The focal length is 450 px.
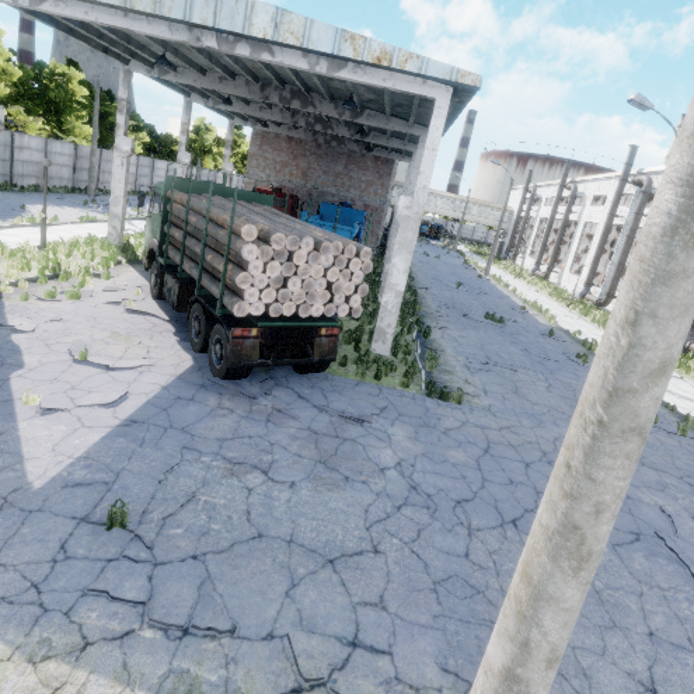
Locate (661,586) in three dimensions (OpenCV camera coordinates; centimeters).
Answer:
(472, 356, 683)

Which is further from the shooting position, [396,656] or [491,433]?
[491,433]

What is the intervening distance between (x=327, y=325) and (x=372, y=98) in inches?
429

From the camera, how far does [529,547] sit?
10.1 feet

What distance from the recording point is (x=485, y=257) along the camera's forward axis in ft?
197

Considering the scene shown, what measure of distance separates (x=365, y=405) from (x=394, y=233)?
449 inches

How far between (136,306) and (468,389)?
10010mm

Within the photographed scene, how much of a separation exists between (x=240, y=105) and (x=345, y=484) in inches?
924

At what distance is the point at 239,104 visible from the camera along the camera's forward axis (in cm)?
2411

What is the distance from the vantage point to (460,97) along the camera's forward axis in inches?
494

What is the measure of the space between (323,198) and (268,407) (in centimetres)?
2617

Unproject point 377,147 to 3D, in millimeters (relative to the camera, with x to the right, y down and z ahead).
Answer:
(2229, -14138, 30467)

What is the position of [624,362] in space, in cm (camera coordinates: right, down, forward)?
(157, 8, 246)

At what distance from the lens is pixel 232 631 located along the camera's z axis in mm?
4992

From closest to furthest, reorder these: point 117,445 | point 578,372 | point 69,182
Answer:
point 117,445
point 578,372
point 69,182

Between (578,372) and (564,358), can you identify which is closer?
(578,372)

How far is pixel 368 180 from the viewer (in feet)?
105

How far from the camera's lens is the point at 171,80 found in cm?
2017

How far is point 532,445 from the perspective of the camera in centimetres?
1036

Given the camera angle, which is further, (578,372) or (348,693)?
(578,372)

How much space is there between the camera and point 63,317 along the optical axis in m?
11.9

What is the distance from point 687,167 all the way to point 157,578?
6131 mm

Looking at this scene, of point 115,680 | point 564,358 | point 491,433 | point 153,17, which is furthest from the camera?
point 564,358
